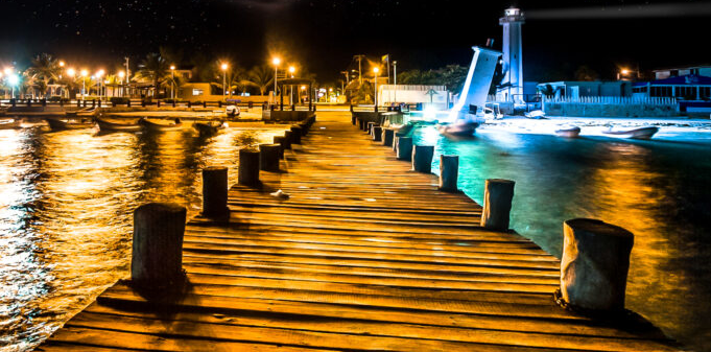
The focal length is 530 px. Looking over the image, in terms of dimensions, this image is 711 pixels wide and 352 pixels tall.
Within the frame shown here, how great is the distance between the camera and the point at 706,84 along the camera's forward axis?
63239 millimetres

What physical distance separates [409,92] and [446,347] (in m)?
55.2

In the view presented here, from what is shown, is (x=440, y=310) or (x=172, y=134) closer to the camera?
(x=440, y=310)

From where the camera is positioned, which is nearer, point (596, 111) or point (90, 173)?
point (90, 173)

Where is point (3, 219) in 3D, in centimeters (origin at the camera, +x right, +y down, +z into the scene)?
(-769, 95, 1101)

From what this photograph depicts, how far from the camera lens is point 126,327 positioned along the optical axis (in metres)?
3.66

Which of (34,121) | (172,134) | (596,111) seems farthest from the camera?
(596,111)

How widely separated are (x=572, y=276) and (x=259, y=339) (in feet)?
8.28

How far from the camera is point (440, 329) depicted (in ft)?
13.0

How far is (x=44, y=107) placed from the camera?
179 ft

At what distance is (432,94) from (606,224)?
52016 mm

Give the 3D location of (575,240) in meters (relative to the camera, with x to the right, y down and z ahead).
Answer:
(1.69, 0.50, 4.29)

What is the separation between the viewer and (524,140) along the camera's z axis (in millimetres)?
36022

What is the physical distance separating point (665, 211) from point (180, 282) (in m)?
14.4

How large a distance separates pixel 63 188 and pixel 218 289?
12.6 meters

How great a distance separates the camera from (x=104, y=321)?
3.74 meters

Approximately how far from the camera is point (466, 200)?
9.55 m

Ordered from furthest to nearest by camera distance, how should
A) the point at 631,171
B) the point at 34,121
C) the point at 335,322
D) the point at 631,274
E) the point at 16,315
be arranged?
the point at 34,121
the point at 631,171
the point at 631,274
the point at 16,315
the point at 335,322

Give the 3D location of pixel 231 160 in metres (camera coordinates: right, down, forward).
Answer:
(-4.90, -0.62, 20.61)

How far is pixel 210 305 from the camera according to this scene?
4180 millimetres

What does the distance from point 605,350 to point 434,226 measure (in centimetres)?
393

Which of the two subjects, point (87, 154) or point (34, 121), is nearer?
point (87, 154)

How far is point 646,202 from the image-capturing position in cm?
1637
